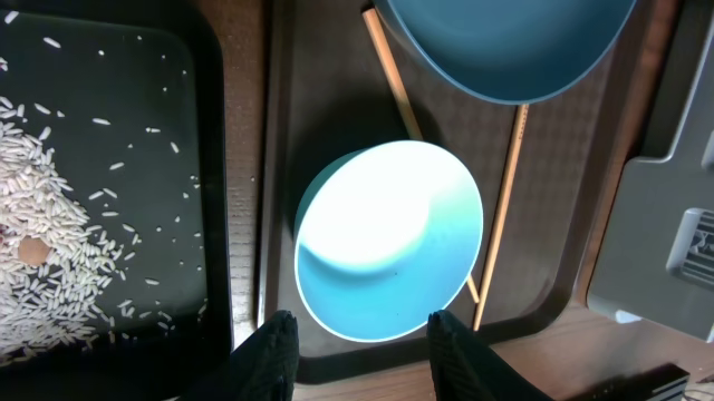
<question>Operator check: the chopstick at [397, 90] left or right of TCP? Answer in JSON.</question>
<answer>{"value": "right"}</answer>
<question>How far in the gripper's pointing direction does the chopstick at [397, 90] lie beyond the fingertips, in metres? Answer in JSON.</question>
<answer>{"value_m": 0.162}</answer>
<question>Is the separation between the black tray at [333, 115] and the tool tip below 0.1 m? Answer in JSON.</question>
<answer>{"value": false}</answer>
